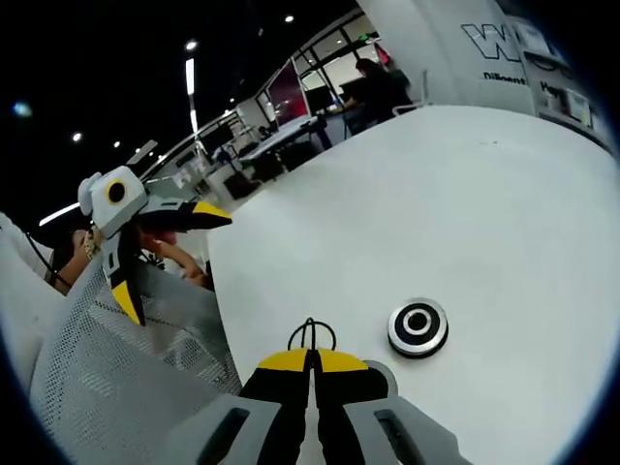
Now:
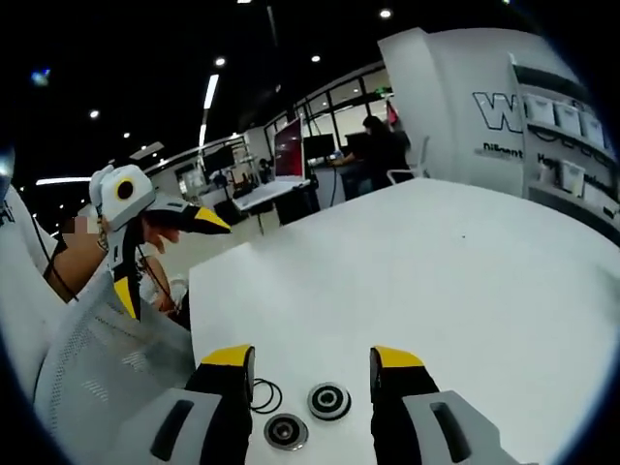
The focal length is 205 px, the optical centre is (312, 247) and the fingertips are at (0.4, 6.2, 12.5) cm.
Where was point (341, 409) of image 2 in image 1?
[438, 337]
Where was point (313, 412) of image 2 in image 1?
[398, 348]
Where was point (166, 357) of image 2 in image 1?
[187, 327]
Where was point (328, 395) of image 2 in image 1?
[419, 317]
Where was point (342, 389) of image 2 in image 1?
[435, 307]
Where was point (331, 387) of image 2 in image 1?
[421, 304]
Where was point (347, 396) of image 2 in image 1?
[443, 314]
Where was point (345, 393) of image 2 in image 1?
[441, 313]
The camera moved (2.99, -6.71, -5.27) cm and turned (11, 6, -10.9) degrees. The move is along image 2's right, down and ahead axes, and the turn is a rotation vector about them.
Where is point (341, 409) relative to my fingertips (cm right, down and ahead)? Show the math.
Same point in image 1: (438, 337)
Lens distortion: too large to triangulate
Depth ≈ 15.4 cm
Right of the camera ≈ 2.8 cm
Down from the camera ≈ 15.8 cm
From the fingertips = (right, down, depth) - fingertips = (2.8, 15.8, 15.4) - (0.4, 6.2, 12.5) = (2.4, 9.6, 2.9) cm
Between the fingers? no
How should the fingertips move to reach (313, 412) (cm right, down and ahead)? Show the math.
Same point in image 1: (398, 348)
Lens distortion: too large to triangulate
Depth ≈ 15.8 cm
Right of the camera ≈ 0.1 cm
Down from the camera ≈ 16.6 cm
From the fingertips = (right, down, depth) - fingertips = (0.1, 16.6, 15.8) - (0.4, 6.2, 12.5) = (-0.3, 10.4, 3.3) cm
Between the fingers? no
